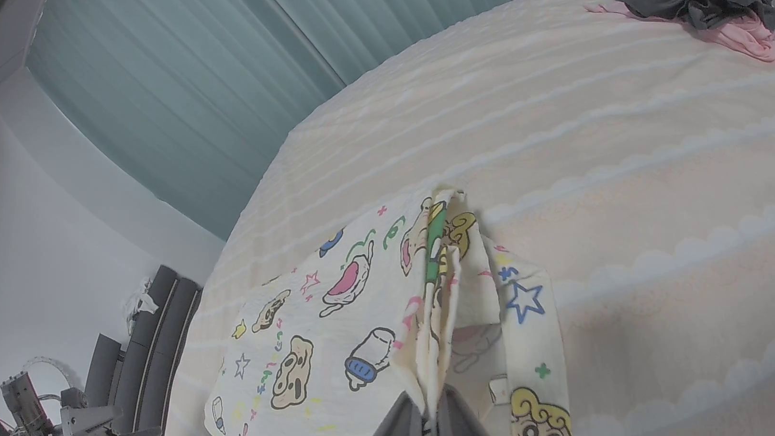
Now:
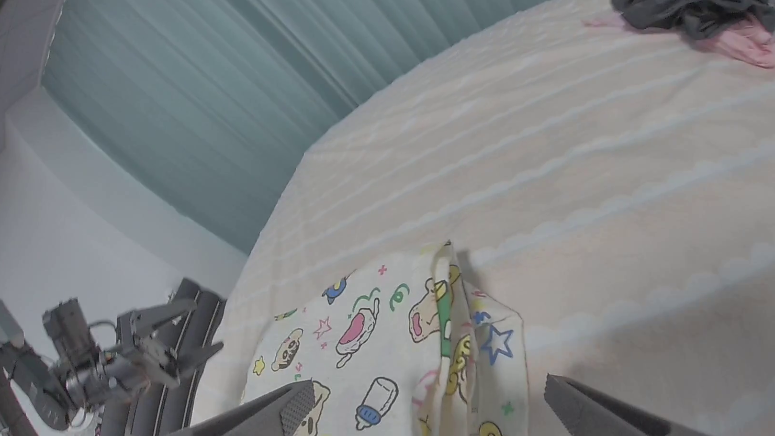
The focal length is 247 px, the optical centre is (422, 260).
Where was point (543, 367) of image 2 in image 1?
[577, 322]
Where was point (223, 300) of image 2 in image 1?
[200, 288]
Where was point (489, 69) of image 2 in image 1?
[490, 46]
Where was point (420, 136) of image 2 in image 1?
[418, 106]
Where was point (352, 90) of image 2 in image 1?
[341, 70]
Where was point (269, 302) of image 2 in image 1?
[251, 279]
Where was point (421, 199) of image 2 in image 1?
[422, 163]
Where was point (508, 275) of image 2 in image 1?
[529, 230]
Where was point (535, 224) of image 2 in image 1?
[553, 180]
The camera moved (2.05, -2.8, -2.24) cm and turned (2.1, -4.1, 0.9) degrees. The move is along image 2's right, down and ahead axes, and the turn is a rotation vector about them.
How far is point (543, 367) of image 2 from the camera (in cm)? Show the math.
In image 1: (577, 322)
Lens distortion: too large to triangulate
Depth by eye: about 13.4 cm
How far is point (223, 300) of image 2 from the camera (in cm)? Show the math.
In image 1: (200, 288)
Lens distortion: too large to triangulate
Depth by eye: about 163.5 cm
